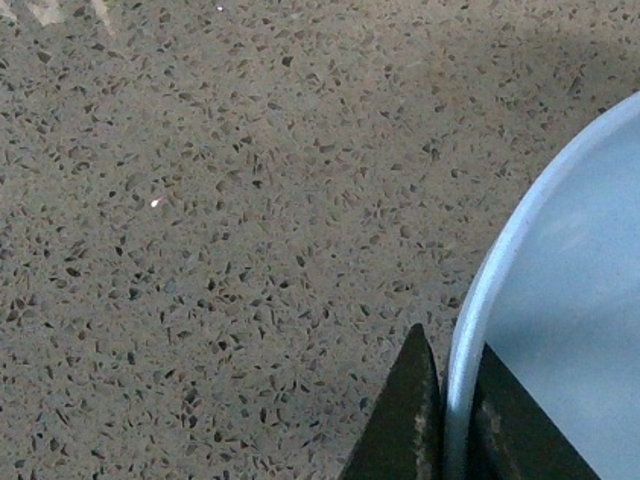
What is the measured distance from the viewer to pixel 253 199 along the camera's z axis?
6.08 inches

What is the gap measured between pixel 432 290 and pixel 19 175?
10.5 centimetres

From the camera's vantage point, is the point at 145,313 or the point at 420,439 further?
the point at 145,313

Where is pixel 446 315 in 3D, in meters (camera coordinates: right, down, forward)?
(0.031, 0.018, 0.146)

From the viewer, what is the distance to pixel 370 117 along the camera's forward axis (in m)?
0.161

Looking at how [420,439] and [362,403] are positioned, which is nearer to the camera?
[420,439]

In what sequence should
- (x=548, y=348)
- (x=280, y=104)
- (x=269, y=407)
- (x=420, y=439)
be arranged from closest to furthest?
(x=420, y=439) → (x=548, y=348) → (x=269, y=407) → (x=280, y=104)

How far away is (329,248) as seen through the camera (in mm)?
151

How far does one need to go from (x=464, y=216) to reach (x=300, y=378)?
57mm

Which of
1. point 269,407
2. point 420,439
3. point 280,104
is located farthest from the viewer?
point 280,104

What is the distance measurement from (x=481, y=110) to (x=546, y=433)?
11.0cm

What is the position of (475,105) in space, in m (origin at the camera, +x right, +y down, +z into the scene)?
(0.043, -0.037, 0.163)

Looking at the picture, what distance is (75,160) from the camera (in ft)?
0.515

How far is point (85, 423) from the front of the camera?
140 mm

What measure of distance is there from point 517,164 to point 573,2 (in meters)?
0.058

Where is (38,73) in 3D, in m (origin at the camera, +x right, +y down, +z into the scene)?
(-0.073, -0.043, 0.164)

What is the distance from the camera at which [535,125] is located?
161 millimetres

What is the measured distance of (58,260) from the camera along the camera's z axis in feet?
0.491

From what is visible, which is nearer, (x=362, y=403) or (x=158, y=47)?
(x=362, y=403)

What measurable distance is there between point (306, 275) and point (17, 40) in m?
0.100

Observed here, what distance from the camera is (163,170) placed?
15.6 centimetres

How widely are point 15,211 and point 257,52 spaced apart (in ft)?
0.238

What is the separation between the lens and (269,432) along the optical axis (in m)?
0.139
